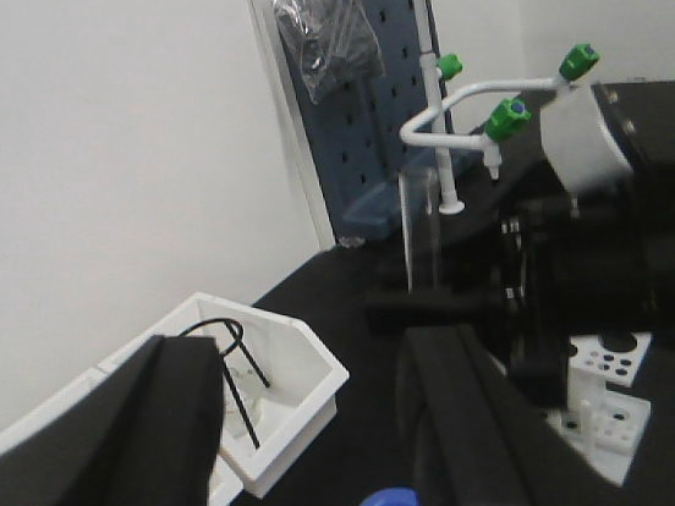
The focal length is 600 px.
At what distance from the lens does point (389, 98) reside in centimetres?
108.8

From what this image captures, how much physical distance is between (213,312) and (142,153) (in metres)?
0.22

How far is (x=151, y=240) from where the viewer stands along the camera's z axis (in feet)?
2.57

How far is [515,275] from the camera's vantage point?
28.0cm

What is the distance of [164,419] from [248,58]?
2.754 feet

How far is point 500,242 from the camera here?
0.30 meters

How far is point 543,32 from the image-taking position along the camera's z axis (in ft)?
4.92

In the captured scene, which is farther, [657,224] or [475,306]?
[475,306]

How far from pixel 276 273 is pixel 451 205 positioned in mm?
329

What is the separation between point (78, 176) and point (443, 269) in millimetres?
530

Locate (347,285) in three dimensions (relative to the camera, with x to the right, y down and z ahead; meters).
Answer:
(0.018, 0.050, 0.927)

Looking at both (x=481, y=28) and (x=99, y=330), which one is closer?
(x=99, y=330)

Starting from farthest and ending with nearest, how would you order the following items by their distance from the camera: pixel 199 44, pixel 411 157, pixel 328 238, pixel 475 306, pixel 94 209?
pixel 411 157, pixel 328 238, pixel 199 44, pixel 94 209, pixel 475 306

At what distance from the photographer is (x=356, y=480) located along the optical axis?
0.61 m

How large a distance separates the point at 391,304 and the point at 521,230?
73 millimetres

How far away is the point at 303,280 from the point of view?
3.175 feet

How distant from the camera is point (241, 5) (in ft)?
2.75

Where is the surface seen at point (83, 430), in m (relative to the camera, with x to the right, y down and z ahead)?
(-0.034, 0.024, 0.081)

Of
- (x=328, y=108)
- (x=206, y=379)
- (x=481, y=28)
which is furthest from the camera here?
(x=481, y=28)

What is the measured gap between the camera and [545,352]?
0.26 metres

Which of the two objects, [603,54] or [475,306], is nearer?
[475,306]

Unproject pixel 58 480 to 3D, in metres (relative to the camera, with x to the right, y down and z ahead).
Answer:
(-0.032, 0.026, 0.070)
